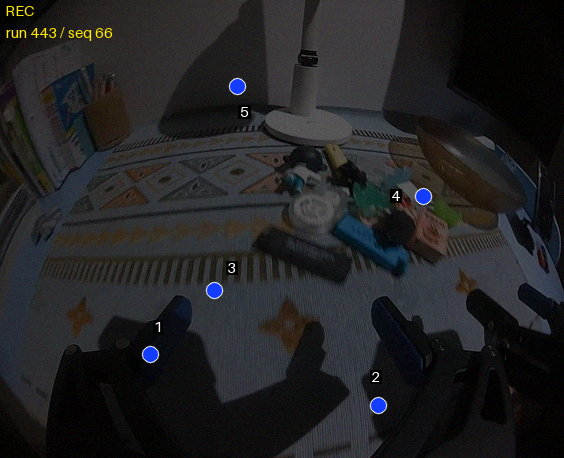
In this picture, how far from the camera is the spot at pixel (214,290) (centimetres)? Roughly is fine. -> About 16 centimeters
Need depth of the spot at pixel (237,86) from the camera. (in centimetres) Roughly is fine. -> About 36 centimeters
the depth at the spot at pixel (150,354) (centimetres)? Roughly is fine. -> About 6 centimeters
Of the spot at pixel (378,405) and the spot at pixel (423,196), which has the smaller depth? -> The spot at pixel (378,405)
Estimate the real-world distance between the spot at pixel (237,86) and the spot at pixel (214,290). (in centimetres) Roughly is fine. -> About 40 centimeters
